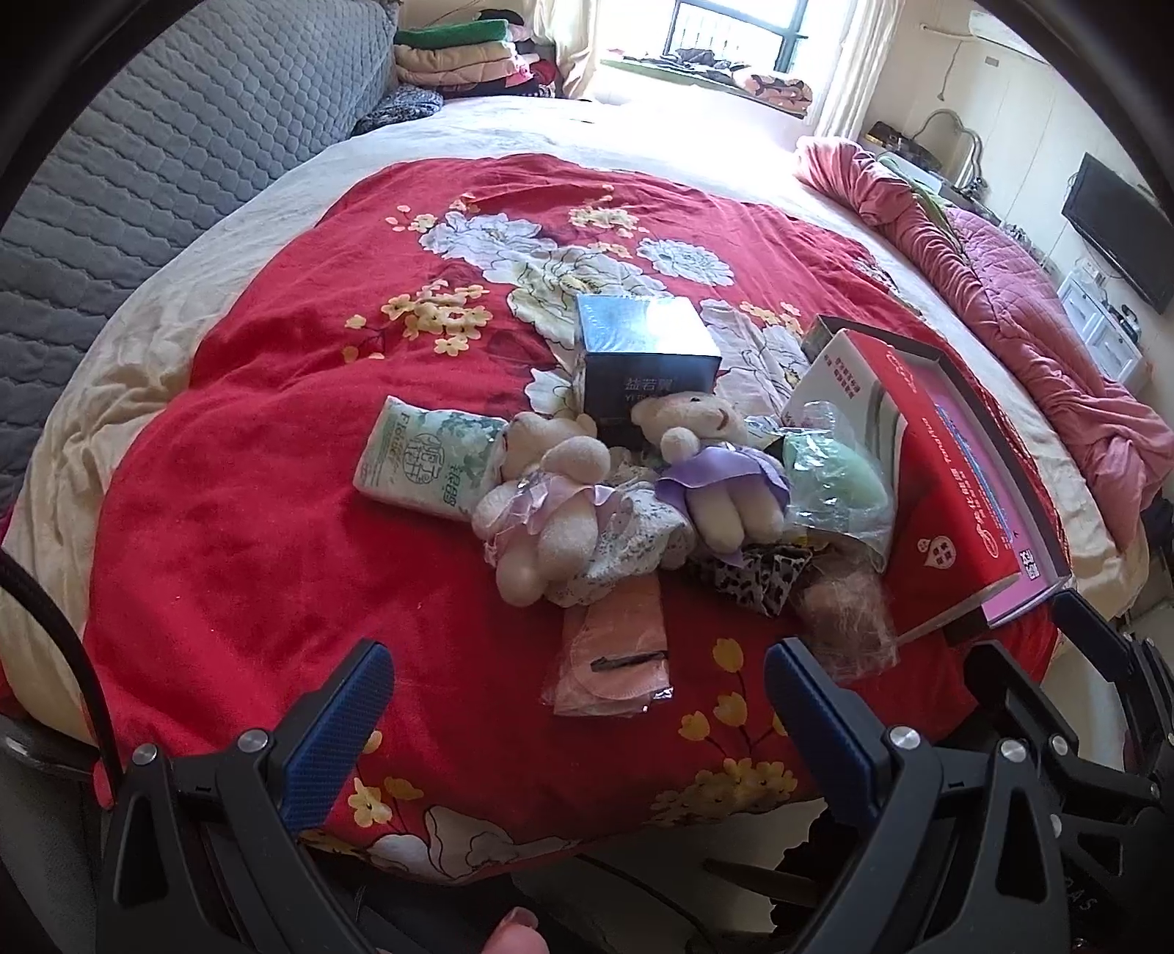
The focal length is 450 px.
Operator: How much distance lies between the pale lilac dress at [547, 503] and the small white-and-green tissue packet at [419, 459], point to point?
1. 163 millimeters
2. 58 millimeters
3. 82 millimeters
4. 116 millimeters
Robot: 3
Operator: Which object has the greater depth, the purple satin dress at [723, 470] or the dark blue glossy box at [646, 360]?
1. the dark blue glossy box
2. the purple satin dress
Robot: 1
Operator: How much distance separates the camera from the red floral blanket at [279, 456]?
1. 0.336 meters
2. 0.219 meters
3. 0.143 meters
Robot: 2
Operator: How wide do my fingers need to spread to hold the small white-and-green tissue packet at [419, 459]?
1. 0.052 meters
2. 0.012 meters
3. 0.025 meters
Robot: 1
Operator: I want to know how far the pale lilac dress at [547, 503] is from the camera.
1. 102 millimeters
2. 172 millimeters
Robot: 2
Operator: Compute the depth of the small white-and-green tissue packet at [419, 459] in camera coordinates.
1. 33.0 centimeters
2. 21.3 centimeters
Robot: 2
